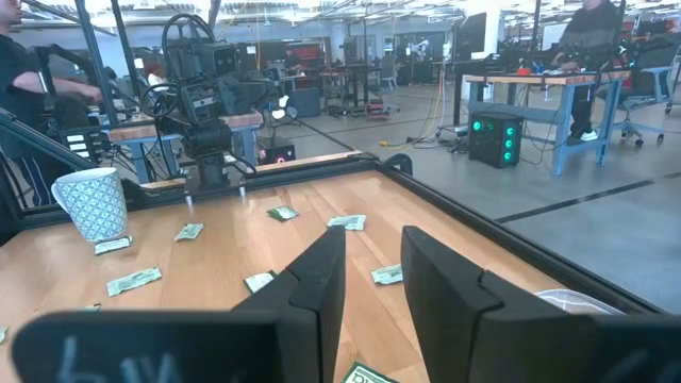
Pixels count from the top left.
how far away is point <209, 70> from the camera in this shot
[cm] 56.4 centimetres
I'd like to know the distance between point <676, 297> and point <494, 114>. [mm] 2386 millimetres
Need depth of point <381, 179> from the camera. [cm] 76.0 centimetres
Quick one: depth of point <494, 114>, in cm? 357.5 centimetres
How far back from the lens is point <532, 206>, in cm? 255.9 centimetres
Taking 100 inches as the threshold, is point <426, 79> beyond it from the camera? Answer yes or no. Yes
